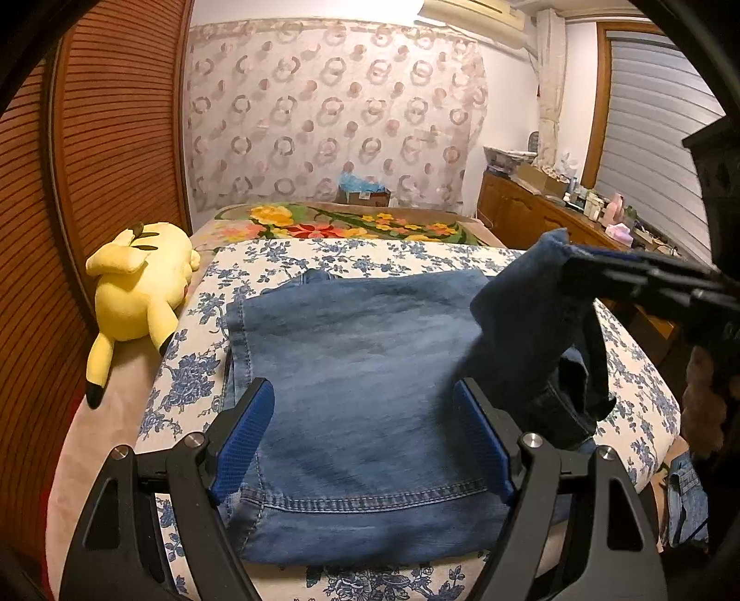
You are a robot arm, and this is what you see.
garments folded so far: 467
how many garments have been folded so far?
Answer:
467 garments
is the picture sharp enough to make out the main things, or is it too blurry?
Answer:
it's sharp enough to make out the main things.
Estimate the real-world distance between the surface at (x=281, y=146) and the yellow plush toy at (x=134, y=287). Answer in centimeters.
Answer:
166.5
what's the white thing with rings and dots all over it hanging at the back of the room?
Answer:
a curtain
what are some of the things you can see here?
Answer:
folded denim, a plush toy, a patterned curtain, window blinds, a wooden cabinet, gripper jaws
